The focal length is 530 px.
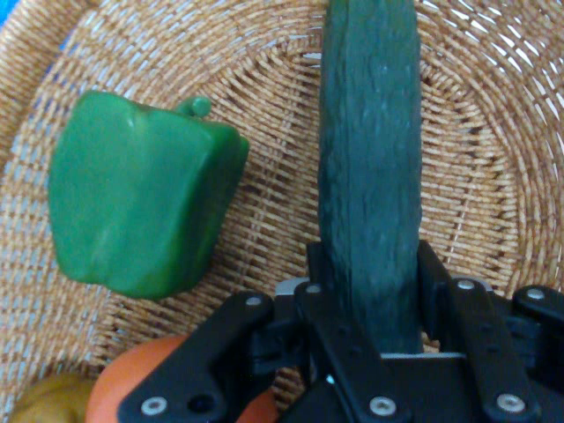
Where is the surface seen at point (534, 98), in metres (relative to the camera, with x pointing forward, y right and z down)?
(0.218, 0.102, -0.046)

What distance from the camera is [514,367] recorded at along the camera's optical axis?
10.4 cm

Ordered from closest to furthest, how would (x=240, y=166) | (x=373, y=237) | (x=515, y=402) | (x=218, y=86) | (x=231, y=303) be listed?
(x=515, y=402), (x=231, y=303), (x=373, y=237), (x=240, y=166), (x=218, y=86)

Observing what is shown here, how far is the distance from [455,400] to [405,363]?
1.5cm

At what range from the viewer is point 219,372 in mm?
120

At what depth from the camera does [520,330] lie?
0.467 feet

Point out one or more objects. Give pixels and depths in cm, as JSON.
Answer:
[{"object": "yellowish vegetable", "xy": [49, 402], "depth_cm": 22.1}, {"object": "cucumber", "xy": [370, 176], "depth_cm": 16.7}, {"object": "tomato", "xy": [120, 376], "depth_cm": 18.8}, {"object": "green bell pepper", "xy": [141, 198], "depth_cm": 19.5}]

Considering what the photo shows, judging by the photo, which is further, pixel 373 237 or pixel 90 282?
pixel 90 282

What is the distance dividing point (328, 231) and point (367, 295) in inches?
0.97

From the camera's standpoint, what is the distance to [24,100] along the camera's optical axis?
220mm

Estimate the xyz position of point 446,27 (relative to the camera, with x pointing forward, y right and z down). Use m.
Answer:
(0.224, 0.068, -0.076)

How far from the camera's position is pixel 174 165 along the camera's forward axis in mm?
193

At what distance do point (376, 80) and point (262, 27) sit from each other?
0.309 feet

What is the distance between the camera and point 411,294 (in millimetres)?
168

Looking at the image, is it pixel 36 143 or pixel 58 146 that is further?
pixel 36 143

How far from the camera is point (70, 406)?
222 mm

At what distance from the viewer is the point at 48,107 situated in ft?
0.750
